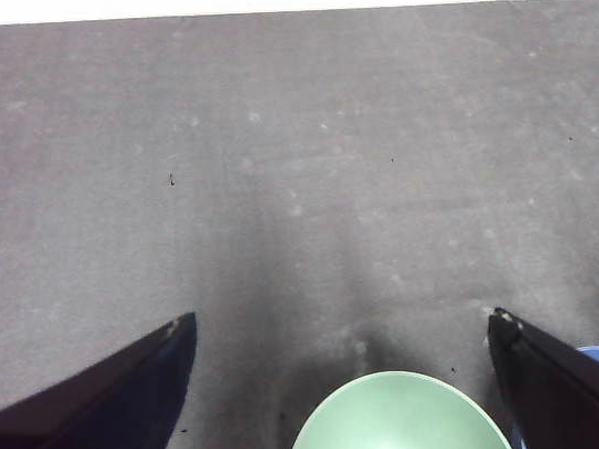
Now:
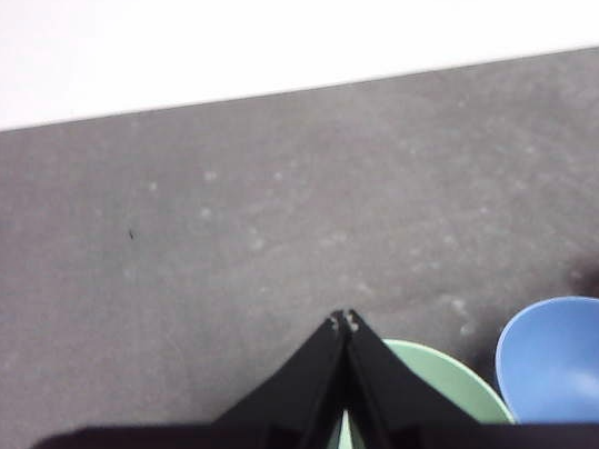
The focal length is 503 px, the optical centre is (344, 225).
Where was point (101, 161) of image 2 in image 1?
[142, 81]
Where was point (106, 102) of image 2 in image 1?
[147, 4]
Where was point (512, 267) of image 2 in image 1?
[548, 275]
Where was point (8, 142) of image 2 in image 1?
[45, 42]
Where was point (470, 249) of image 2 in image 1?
[509, 248]
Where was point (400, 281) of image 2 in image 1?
[433, 276]
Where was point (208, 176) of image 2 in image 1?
[252, 116]
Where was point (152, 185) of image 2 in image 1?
[194, 120]
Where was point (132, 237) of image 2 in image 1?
[173, 184]
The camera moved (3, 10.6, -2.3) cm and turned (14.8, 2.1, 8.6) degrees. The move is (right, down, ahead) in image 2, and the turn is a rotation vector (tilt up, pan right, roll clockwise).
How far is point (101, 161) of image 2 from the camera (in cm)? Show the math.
Match in image 1: (142, 81)
Lens distortion: small
Corrected for the turn = (142, 81) rotated by (-14.8, -2.1, -8.6) degrees = (118, 245)
Shift in y = 245 - 161 = 84 px
Pixels from centre = 245 - 225 = 20 px
Depth = (focal length * move down - pixels from centre * move ahead) / shift = (503 * 10.6 - 20 * (-2.3)) / 84 = (5331.8 - (-46)) / 84 = 5377.8 / 84 = 64.0 cm
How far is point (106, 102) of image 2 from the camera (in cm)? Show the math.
Match in image 1: (147, 4)
Lens distortion: small
Corrected for the turn = (147, 4) rotated by (-14.8, -2.1, -8.6) degrees = (120, 174)
Shift in y = 174 - 102 = 72 px
Pixels from centre = 174 - 225 = -51 px
Depth = (focal length * move down - pixels from centre * move ahead) / shift = (503 * 10.6 - (-51) * (-2.3)) / 72 = (5331.8 - 117.3) / 72 = 5214.5 / 72 = 72.4 cm
